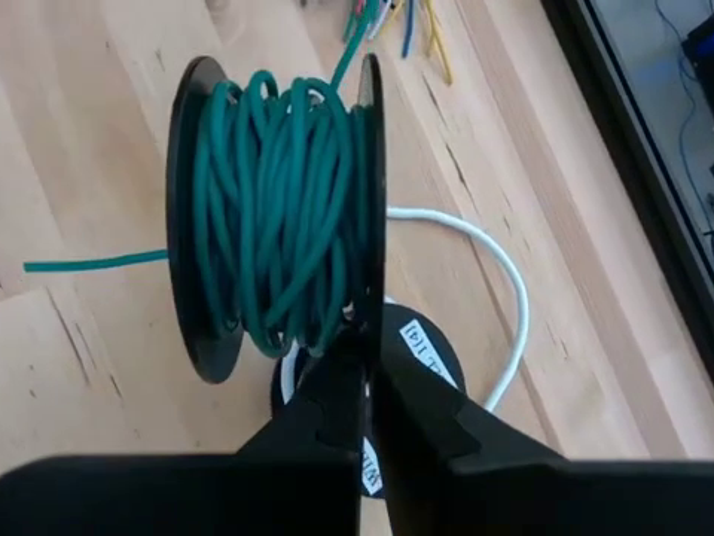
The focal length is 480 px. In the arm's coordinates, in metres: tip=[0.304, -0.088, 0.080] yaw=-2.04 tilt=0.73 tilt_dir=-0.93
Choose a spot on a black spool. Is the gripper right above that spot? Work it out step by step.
Black spool: pixel (211, 347)
Going straight down, the gripper lands at: (266, 376)
Offset right in the image ~ -0.035 m
Offset up in the image ~ -0.001 m
Image right, in the arm's axes = (cos(yaw), sin(yaw)) = (cos(-2.04), sin(-2.04)) = (-0.452, -0.892)
Image up, in the arm's axes = (-sin(yaw), cos(yaw)) = (0.892, -0.452)
Move = offset right * image right + offset up * image up = -0.035 * (-0.452, -0.892) + (-0.001) * (0.892, -0.452) = (0.015, 0.032) m
Target = tip + move = (0.304, -0.088) + (0.015, 0.032) = (0.319, -0.056) m
Distance to move = sqrt(0.015**2 + 0.032**2) = 0.035 m
Lined up (within 0.02 m)? 0.035 >= 0.02, so no
